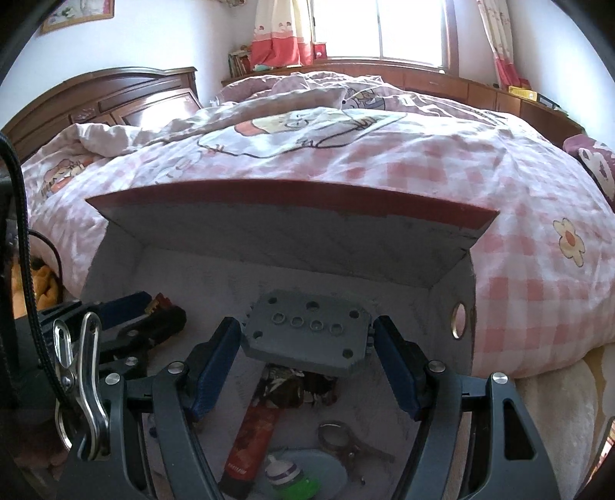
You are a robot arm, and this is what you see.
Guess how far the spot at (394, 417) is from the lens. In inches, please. It's about 4.5 inches away.
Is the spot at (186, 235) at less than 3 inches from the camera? No.
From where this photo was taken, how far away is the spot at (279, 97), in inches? Somewhere near 14.1 inches.
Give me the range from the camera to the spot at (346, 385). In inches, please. Its depth is about 5.1 inches.
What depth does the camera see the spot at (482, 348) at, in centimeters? Its depth is about 11.5 centimeters.
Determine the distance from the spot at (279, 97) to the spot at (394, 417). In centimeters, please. About 47.5 centimeters apart.
